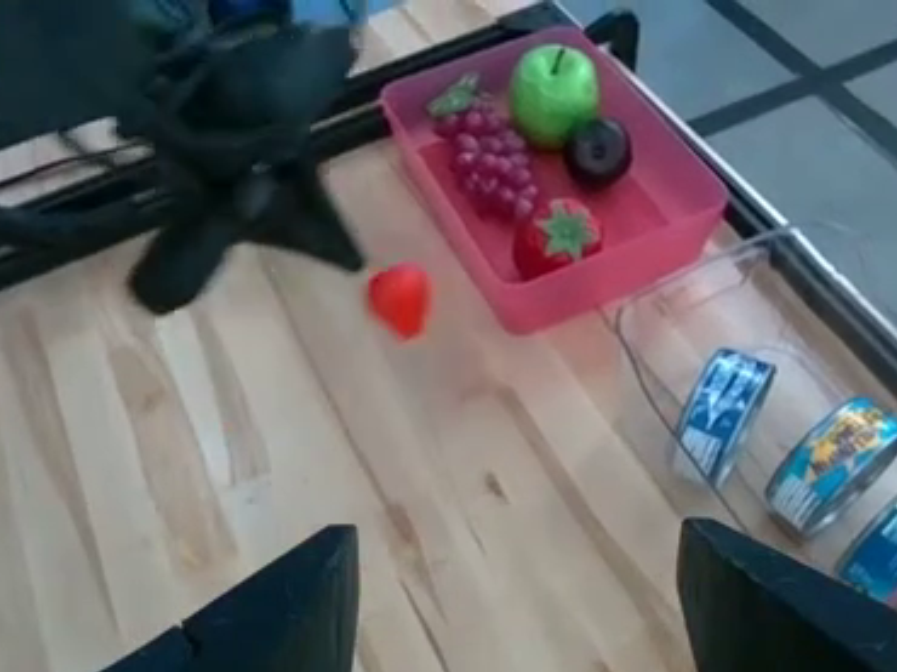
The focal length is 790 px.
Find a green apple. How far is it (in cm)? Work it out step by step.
Position in the image: (553, 88)
Edges: (510, 97), (597, 97)
Apparent size = 597 - 510 = 87 px
Physical size ≈ 7.2 cm
Distance from the camera = focal length * physical size / apparent size = 790 * 7.2 / 87 = 65.4 cm
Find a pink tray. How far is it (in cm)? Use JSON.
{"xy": [650, 204], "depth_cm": 64.8}
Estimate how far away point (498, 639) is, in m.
0.480
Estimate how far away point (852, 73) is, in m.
1.994
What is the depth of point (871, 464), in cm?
43.8
